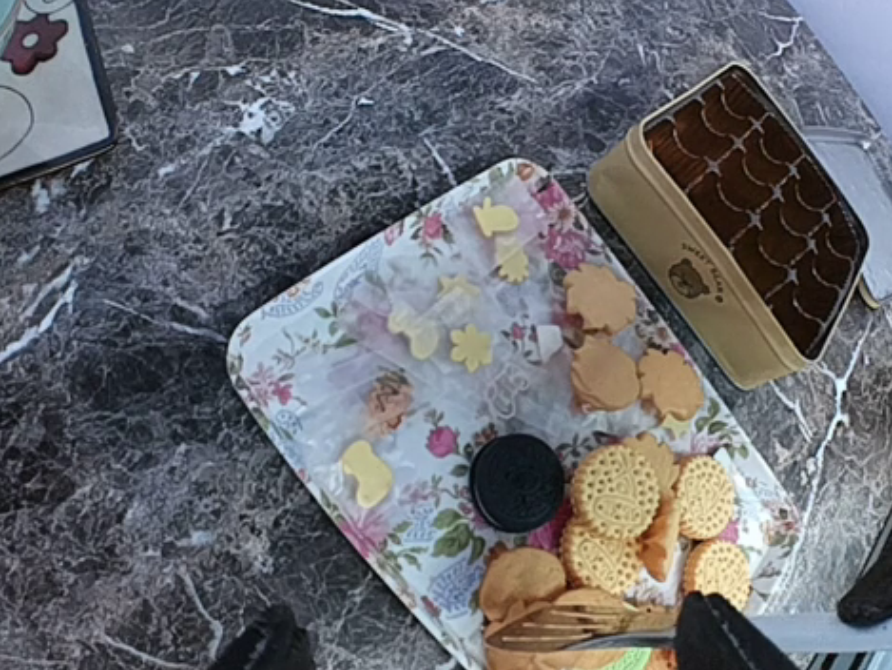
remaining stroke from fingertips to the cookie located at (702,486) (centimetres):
20
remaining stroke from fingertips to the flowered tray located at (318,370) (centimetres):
17
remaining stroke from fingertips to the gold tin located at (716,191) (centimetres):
32
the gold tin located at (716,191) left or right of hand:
right
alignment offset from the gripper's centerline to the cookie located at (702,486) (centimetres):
right: 12 and down: 15
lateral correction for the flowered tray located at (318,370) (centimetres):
left: 7
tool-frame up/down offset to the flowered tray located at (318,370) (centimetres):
down: 6
